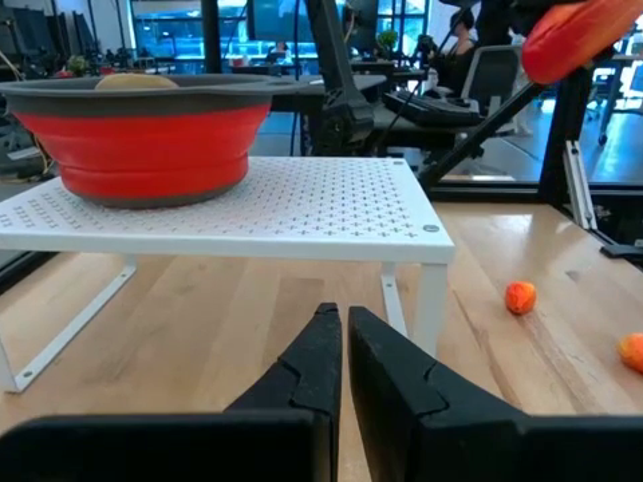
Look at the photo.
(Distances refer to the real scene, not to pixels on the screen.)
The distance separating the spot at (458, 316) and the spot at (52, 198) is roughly 0.367 m.
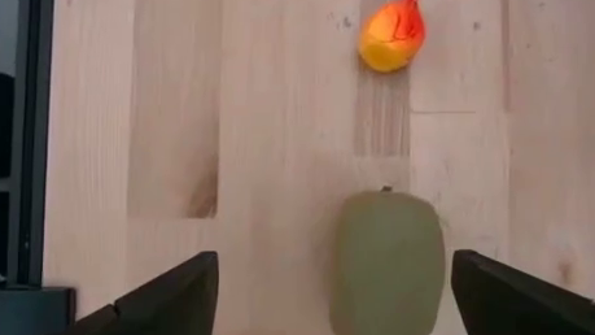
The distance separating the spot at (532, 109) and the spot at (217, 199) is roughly 0.158 m.
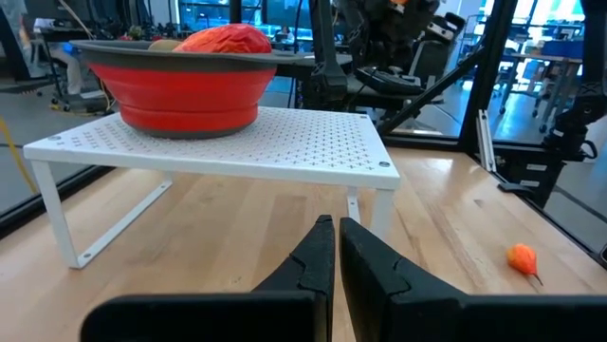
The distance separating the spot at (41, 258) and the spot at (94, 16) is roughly 4.089 m.
